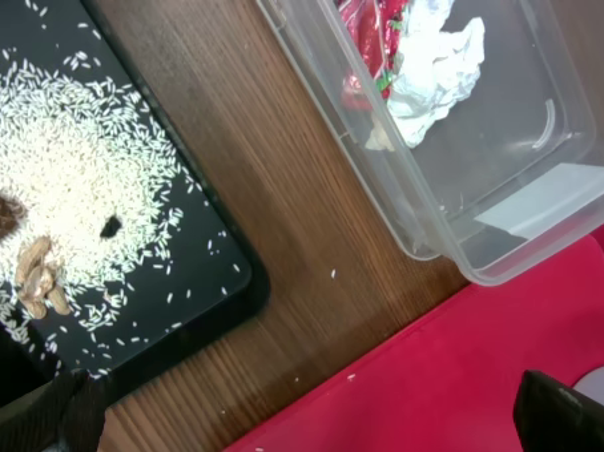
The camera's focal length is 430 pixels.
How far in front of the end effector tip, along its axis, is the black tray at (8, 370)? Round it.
6 inches

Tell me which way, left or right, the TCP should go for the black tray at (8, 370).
left

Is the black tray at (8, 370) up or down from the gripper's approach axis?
down

